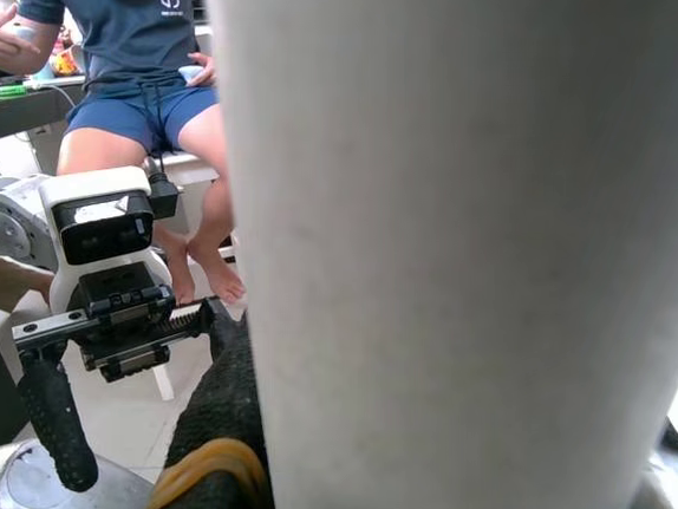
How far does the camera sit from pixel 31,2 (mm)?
about 981 mm
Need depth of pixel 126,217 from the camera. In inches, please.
about 9.2 in
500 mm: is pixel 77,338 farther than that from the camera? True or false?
false
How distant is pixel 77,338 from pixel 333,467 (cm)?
about 22.2 cm
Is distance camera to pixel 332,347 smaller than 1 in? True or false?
false
